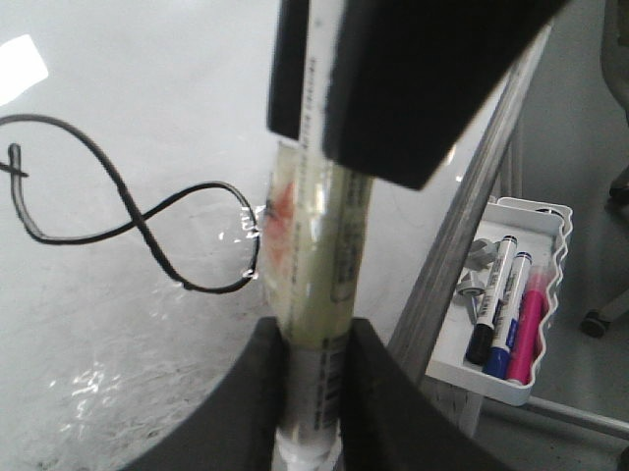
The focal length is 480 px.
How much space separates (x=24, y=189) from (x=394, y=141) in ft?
0.469

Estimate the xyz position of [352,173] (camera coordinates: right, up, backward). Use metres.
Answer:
(0.007, 0.008, -0.092)

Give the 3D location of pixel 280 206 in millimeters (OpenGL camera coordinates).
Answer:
(-8, 2, -113)

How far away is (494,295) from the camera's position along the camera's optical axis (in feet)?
1.443

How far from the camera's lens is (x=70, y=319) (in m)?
0.160

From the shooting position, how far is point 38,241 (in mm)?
165

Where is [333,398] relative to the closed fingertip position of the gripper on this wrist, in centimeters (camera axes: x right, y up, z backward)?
(0.5, -0.9, 0.6)

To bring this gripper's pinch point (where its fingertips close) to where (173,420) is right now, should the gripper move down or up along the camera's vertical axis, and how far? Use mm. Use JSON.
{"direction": "down", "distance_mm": 36}

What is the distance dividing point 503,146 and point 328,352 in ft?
0.942

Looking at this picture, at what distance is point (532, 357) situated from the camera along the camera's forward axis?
1.278ft

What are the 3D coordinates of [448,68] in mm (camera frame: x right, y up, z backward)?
(21, 23, -77)

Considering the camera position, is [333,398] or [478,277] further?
[478,277]

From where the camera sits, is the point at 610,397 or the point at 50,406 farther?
the point at 610,397

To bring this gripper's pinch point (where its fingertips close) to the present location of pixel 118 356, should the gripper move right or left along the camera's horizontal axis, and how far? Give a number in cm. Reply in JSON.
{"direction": "left", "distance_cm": 6.5}

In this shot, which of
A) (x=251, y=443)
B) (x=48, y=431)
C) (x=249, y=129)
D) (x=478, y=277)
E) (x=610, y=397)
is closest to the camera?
(x=251, y=443)

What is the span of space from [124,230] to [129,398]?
60 mm

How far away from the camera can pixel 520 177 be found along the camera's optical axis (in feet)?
2.277

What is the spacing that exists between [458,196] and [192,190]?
173mm

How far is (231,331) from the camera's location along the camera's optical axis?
0.188 metres

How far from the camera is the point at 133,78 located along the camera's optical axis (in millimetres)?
211

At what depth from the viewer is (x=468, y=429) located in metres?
0.660

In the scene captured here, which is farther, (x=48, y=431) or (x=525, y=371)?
(x=525, y=371)

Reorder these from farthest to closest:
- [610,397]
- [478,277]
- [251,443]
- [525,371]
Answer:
[610,397] → [478,277] → [525,371] → [251,443]

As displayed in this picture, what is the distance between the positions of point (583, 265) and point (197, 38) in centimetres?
156.4

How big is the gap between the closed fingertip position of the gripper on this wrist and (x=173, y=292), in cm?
8.4

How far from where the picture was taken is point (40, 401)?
0.147 metres

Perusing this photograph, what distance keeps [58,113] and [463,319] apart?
37.1cm
